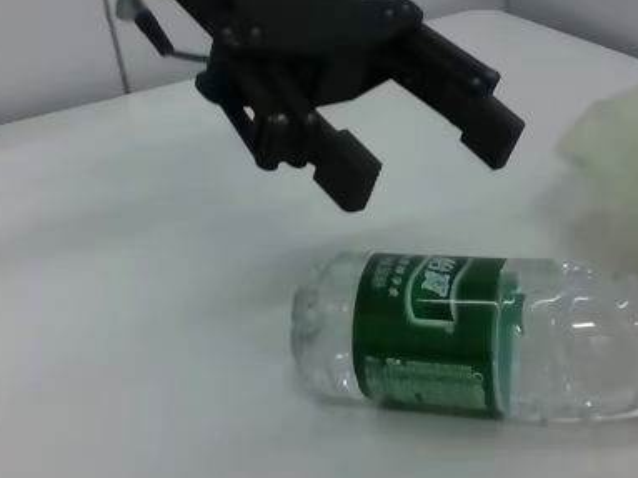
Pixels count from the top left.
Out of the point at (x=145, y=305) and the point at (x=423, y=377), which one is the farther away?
The point at (x=145, y=305).
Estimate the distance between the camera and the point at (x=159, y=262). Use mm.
566 mm.
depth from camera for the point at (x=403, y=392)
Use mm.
387 mm.
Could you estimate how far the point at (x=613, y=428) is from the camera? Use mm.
384 mm.
